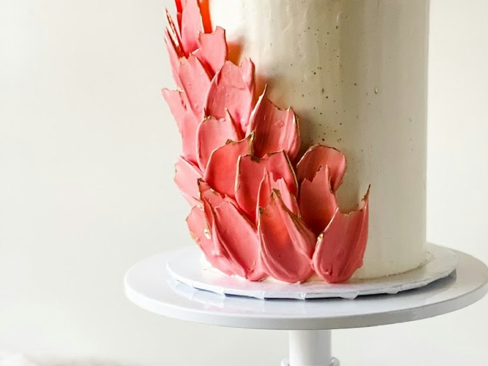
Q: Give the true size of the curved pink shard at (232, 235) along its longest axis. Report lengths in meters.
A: Around 0.078 meters, longest side.
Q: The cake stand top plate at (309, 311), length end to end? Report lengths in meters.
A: Around 0.239 meters, longest side.
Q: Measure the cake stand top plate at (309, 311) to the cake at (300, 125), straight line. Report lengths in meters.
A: approx 0.128 meters
